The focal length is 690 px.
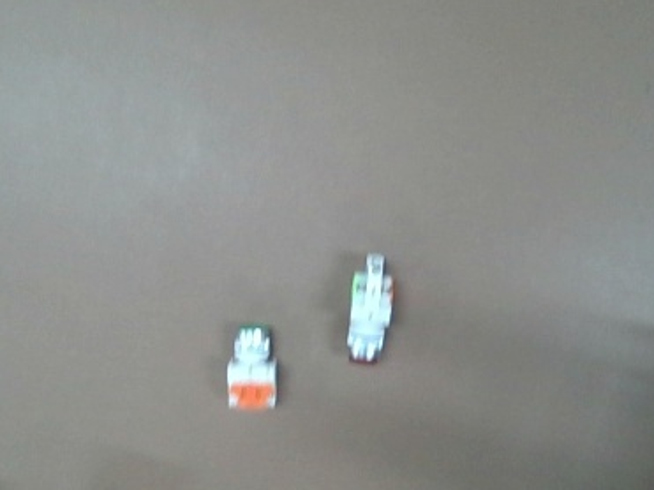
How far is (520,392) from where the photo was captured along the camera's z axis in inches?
21.99

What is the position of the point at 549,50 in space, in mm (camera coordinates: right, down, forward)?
(173, -151, 553)

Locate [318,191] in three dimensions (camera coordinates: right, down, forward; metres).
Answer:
(-0.008, -0.042, 0.553)

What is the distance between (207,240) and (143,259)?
0.054 meters

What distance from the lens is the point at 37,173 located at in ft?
1.803

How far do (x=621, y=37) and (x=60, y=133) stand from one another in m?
0.449

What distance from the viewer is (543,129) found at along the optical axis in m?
0.554

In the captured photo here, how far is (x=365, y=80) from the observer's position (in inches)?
21.71

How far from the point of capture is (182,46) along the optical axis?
1.801ft

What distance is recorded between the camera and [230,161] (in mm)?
551

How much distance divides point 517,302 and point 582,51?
0.664ft

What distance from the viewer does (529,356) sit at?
1.830 ft

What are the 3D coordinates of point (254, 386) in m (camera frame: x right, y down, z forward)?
(-0.057, 0.111, 0.528)

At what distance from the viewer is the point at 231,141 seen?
551 mm

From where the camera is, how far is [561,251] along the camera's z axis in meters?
0.557

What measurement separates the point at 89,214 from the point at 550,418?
0.413 m

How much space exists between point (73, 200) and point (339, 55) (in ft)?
0.796

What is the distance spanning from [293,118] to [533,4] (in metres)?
0.206
